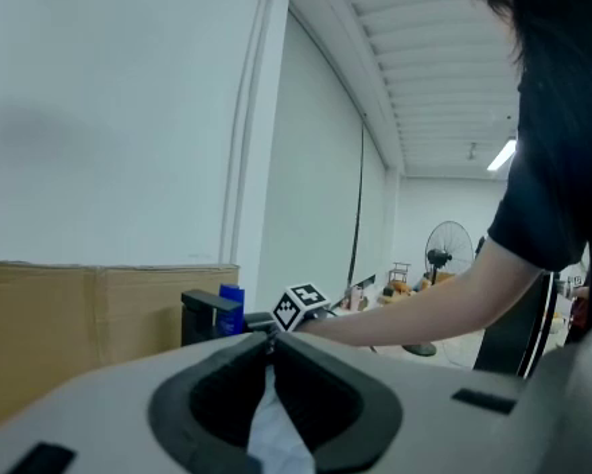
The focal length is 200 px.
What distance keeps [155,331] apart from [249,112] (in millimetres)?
572

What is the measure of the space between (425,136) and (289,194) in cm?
307.1

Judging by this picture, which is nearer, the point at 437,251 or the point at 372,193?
the point at 437,251

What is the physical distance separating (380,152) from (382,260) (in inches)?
70.57

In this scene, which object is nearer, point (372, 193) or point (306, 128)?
point (306, 128)

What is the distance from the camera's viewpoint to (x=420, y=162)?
12.019ft

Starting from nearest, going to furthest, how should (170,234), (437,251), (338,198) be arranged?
(170,234) → (338,198) → (437,251)

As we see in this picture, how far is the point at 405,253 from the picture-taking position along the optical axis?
385.5cm

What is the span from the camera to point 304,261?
1.21 meters

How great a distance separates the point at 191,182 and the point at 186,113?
153 mm

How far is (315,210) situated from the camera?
49.92 inches

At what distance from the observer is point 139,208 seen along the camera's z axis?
0.30 m

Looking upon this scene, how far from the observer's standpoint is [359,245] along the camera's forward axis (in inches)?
89.81

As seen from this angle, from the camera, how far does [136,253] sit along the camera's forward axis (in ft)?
0.98

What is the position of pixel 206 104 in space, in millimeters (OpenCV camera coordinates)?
(-202, -314, 395)

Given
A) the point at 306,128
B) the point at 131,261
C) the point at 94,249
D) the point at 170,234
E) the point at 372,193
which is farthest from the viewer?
the point at 372,193

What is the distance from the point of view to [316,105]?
1199mm

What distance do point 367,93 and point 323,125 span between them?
1.04m

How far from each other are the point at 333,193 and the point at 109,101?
4.601 ft

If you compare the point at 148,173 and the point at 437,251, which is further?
the point at 437,251

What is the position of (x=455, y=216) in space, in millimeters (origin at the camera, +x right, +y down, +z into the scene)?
(3116, -393, 3510)

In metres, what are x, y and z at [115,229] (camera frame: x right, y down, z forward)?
(-0.303, -0.012, 0.263)

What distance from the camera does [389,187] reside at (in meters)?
3.53
